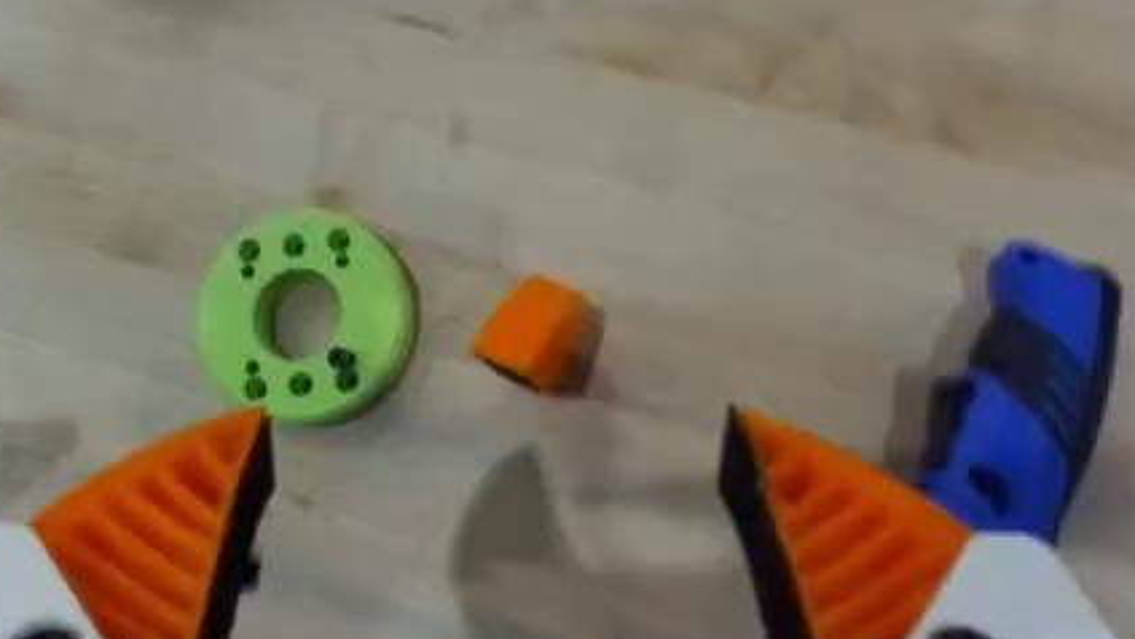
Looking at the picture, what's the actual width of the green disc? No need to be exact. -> 9cm
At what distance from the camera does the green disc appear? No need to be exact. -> 41cm
